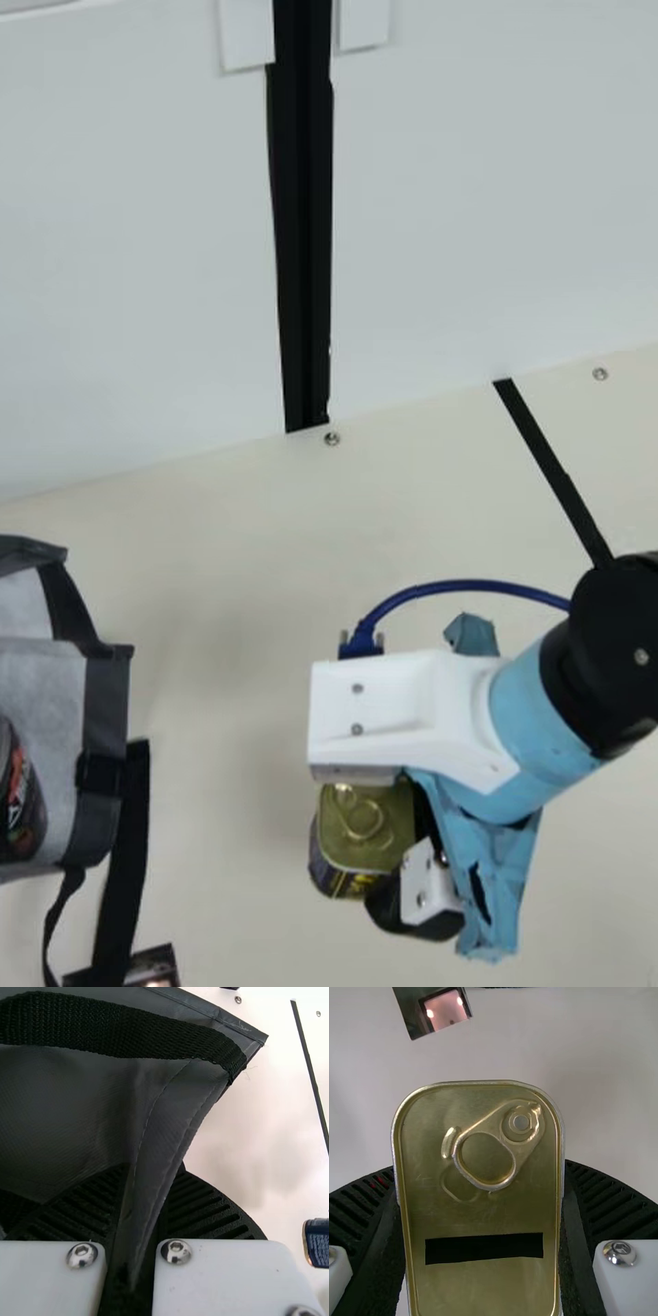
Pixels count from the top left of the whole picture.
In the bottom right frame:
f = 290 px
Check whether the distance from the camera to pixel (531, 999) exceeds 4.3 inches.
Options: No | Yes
Yes
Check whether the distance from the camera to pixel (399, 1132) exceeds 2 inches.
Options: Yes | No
Yes
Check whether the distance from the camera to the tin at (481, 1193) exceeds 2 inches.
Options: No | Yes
Yes
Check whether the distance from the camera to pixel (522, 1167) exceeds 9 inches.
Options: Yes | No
No
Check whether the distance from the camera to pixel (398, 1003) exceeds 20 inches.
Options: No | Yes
No
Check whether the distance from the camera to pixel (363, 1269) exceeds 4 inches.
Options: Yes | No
No
